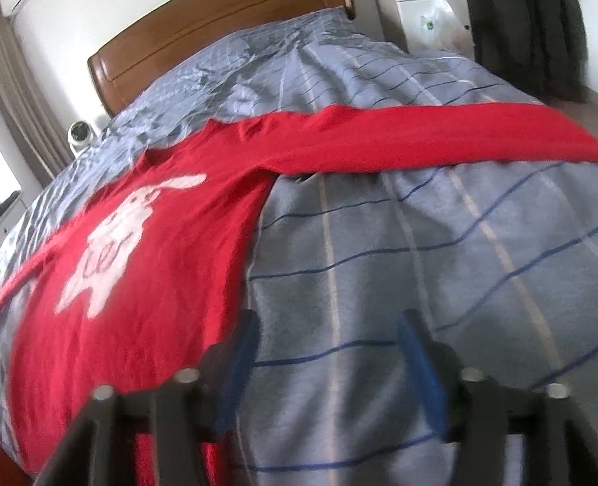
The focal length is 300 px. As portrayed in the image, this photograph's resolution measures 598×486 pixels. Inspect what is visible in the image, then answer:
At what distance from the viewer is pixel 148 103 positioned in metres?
1.29

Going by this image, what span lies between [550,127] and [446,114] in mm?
95

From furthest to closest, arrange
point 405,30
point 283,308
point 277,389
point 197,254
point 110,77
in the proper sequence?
point 110,77 > point 405,30 > point 197,254 > point 283,308 > point 277,389

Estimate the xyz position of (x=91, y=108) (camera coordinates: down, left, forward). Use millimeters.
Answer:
(-1023, 1646, 1789)

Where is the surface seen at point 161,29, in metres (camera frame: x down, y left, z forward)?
(-1.278, 0.880, 1.369)

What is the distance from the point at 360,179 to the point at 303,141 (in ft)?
0.31

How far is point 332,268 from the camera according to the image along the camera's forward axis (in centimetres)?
16.9

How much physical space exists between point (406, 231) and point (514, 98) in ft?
0.66

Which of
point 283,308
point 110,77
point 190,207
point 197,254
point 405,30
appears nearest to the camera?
point 283,308

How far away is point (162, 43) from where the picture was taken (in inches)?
55.98

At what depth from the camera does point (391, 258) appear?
0.16 metres

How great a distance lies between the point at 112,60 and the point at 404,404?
89.65 inches

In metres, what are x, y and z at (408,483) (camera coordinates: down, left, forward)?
(0.091, -0.038, 0.082)

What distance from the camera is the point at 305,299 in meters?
0.16

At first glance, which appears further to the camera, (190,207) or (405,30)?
(405,30)

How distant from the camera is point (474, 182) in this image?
6.72 inches

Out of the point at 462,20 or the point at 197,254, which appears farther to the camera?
the point at 462,20

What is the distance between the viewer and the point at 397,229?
0.576ft

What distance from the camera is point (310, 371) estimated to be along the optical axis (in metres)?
0.13

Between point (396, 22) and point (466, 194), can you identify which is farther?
point (396, 22)

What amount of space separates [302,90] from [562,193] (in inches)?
15.24

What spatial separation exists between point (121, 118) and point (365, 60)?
1.49 m

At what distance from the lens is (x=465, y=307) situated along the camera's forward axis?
0.408ft
